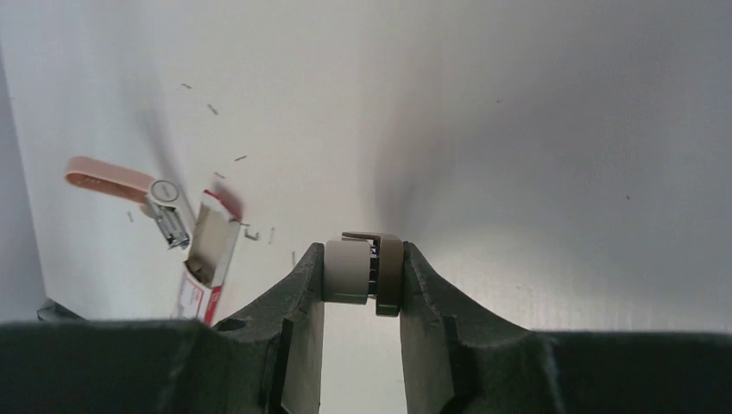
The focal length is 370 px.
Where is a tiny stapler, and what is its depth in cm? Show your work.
Pixel: (92, 174)
Opposite edges: (80, 156), (192, 229)
Apparent span = √((192 − 80)² + (229 − 156)²) = 134 px
Physical span ≈ 9.9 cm
Distance = focal length × physical span ÷ apparent span = 370 × 9.9 ÷ 134 = 27.3 cm
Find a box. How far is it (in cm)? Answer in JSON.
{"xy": [206, 262], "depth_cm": 29.4}
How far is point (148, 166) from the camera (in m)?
0.340
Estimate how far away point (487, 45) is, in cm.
15.2
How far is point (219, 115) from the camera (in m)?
0.266
